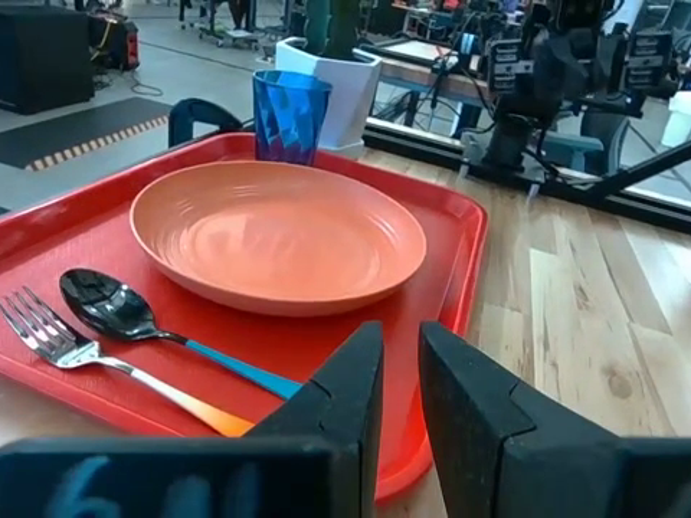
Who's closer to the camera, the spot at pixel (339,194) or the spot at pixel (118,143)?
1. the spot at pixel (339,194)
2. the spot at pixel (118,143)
1. the spot at pixel (339,194)
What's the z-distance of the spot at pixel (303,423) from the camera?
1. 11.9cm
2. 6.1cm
2. 6.1cm
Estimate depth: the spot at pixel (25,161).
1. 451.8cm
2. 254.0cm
2. 254.0cm
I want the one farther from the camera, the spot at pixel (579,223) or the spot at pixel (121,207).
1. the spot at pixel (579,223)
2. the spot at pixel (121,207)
1. the spot at pixel (579,223)
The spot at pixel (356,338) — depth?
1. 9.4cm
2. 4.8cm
1. 9.4cm
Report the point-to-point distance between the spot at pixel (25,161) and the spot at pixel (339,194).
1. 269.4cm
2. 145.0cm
1. 269.4cm
